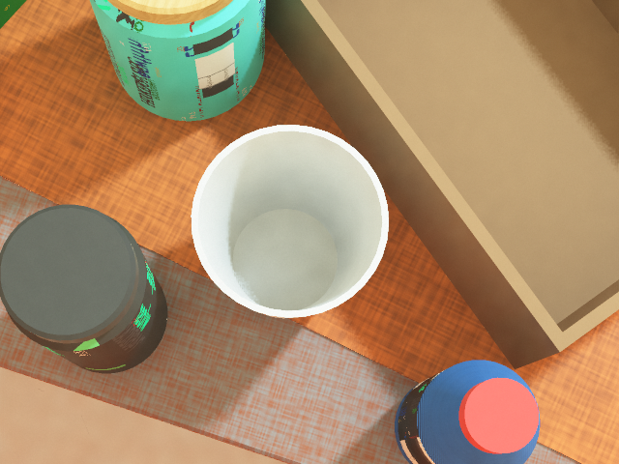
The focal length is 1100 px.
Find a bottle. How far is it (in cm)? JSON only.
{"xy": [468, 417], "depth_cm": 43.9}
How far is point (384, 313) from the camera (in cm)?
58.7
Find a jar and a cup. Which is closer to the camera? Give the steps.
Jar: pixel (82, 288), depth ≈ 44.6 cm
Cup: pixel (289, 220), depth ≈ 59.2 cm
Compare the depths: 44.6 < 59.2
Answer: jar
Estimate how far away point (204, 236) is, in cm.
50.3
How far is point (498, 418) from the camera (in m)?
0.440
